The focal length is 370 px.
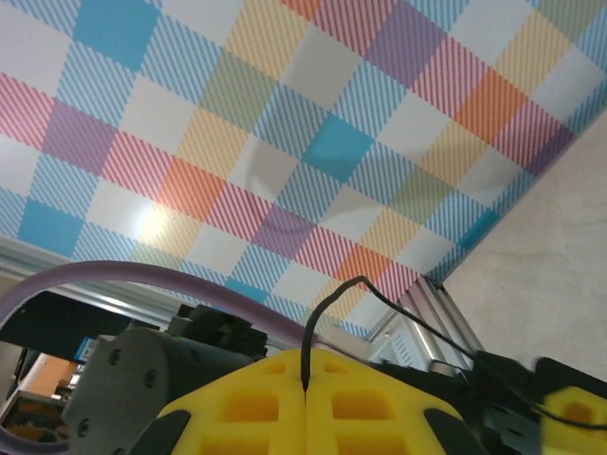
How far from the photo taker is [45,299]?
0.743 m

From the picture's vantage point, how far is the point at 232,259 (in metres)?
0.681

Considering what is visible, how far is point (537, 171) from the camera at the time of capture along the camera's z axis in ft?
2.116

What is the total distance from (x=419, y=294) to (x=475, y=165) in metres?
0.262

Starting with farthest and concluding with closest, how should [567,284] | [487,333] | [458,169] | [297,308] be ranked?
[297,308]
[458,169]
[487,333]
[567,284]

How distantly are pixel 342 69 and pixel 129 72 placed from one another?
0.978 feet

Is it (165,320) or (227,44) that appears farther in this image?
(165,320)

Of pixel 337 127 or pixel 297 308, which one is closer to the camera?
pixel 337 127

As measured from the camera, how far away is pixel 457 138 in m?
0.601

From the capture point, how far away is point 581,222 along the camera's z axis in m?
0.499

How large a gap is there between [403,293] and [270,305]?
0.272m

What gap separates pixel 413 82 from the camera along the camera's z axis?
55.0 cm

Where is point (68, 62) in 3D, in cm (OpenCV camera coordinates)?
(-31.2, -22.6, 50.0)

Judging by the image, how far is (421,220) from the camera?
2.212 feet

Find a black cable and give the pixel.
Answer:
(332, 295)

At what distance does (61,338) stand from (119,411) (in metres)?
0.768

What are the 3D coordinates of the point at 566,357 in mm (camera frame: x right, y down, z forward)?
(324, 156, 447)

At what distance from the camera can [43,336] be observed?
0.753 meters
